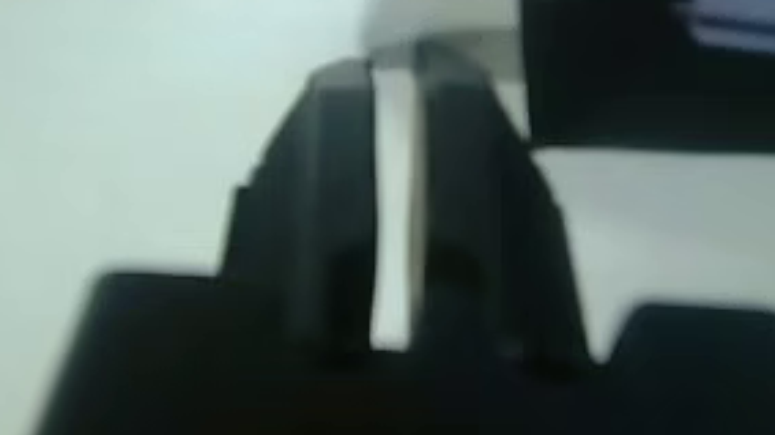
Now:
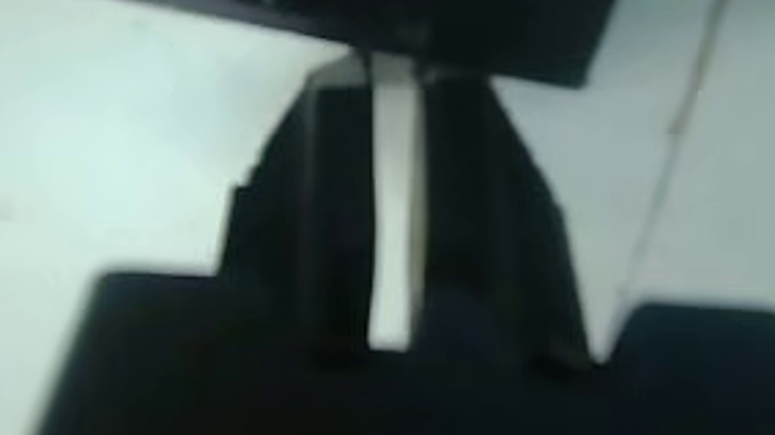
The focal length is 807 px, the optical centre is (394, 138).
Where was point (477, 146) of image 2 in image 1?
on the gripper
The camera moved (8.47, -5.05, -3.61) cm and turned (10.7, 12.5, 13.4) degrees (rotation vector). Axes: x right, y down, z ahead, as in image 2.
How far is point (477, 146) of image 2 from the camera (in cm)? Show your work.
Same point in image 1: it moves with the camera, so can't triangulate
Depth by eye ≈ 8.2 cm
